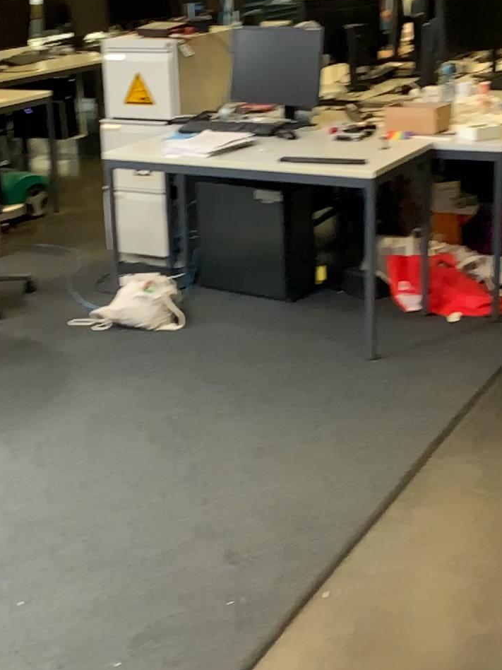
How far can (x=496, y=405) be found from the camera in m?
3.85

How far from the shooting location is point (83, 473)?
3.47m

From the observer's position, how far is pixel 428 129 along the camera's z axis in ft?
15.4

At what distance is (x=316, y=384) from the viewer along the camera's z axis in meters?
4.08

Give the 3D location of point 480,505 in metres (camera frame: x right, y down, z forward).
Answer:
(0.63, 0.47, 3.20)

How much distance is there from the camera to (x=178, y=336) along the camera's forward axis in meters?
4.56

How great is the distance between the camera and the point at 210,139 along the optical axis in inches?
183

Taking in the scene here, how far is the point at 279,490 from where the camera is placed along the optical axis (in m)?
3.34

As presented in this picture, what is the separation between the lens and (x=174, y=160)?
4.42 m

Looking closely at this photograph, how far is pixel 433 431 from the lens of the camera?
366 cm
